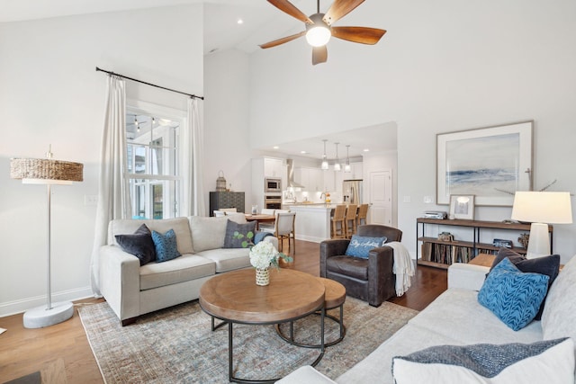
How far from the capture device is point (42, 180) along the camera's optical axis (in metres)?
2.64

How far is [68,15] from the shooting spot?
130 inches

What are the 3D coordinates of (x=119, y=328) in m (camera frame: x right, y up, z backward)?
(-1.58, -1.28, -2.56)

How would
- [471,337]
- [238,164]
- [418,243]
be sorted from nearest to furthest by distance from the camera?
[471,337] → [418,243] → [238,164]

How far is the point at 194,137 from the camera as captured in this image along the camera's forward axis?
4.62 m

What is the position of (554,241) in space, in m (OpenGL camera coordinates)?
(3.60, -0.67, -3.69)

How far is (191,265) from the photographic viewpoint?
3033mm

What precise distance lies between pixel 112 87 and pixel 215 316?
11.1ft

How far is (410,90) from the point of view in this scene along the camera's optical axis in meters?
4.89

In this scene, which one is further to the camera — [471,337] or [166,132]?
[166,132]

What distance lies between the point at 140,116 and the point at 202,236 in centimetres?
212

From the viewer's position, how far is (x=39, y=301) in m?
3.09

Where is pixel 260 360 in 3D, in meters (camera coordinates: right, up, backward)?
(-0.21, -1.26, -2.05)

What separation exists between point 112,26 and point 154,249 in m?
3.05

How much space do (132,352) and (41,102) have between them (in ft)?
9.72

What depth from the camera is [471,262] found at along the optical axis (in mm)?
2797

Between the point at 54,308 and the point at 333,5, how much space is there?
4017 millimetres

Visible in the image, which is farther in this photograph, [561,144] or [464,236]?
[464,236]

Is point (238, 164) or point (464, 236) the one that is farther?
point (238, 164)

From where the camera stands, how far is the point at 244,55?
778 centimetres

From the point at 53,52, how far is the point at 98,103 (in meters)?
0.67

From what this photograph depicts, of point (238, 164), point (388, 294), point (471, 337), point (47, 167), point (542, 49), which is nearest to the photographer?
point (471, 337)

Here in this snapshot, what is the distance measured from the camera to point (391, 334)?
2.40m
